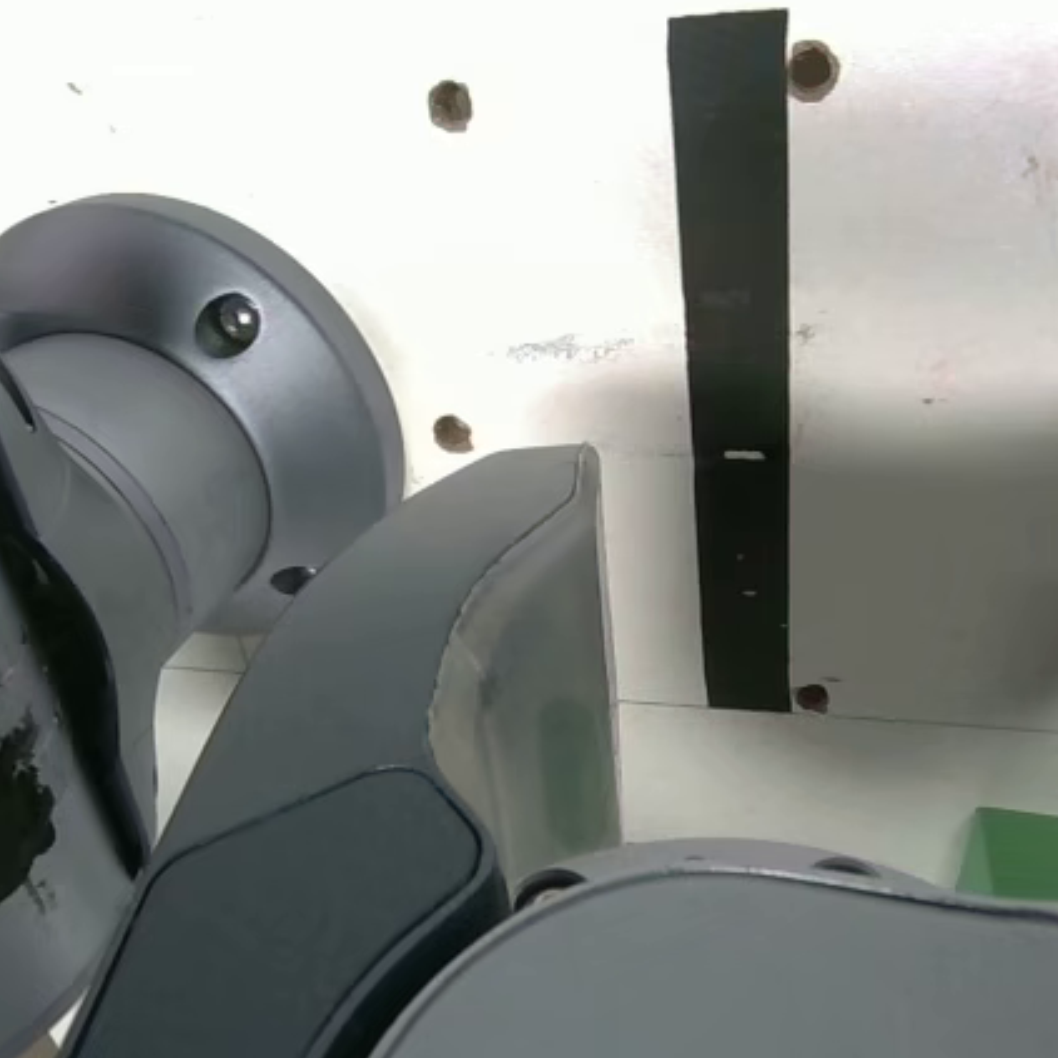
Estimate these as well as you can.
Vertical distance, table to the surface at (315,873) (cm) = 14.3
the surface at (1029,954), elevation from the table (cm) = 14.5
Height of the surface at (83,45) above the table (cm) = 0.0
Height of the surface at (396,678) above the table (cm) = 12.4
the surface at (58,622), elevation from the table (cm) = 8.1
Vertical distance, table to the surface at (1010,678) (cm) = 0.0
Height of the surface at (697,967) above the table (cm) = 14.8
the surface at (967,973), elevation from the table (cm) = 14.7
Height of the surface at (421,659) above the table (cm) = 12.2
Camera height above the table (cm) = 18.3
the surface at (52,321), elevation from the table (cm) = 2.3
